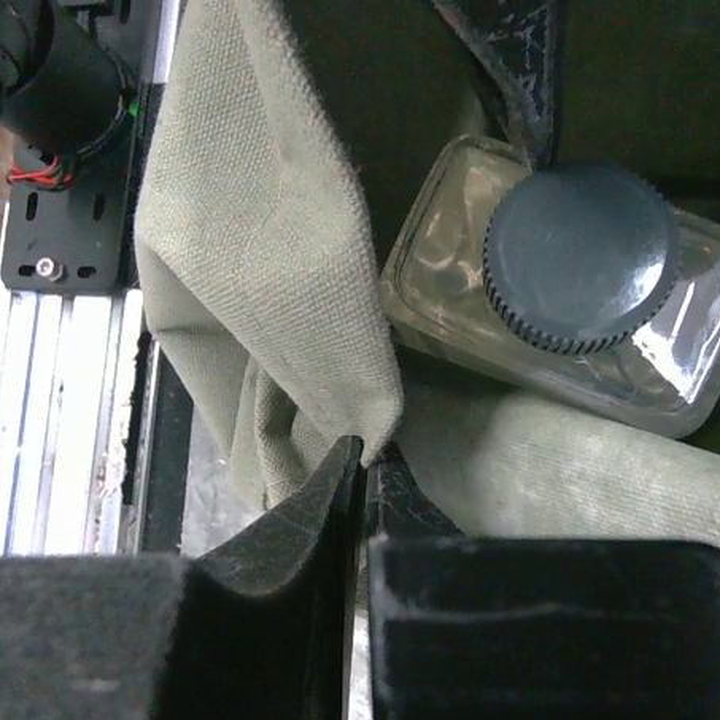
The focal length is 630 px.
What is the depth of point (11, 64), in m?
0.244
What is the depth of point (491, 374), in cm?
14.0
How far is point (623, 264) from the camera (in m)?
0.111
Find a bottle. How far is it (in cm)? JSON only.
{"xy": [592, 294], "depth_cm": 11.1}
